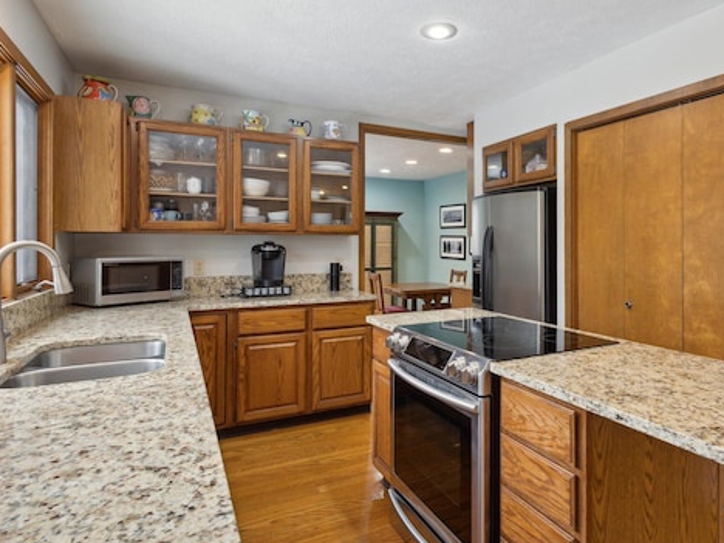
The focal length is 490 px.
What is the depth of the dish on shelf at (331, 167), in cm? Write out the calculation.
Edge pixels: (312, 164), (350, 168)
True size ~ 29.1 cm
Apparent size = sqrt((350 - 312)**2 + (168 - 164)**2) = 38 px
Distance = focal length * true size / apparent size = 490 * 29.1 / 38 = 375.2 cm
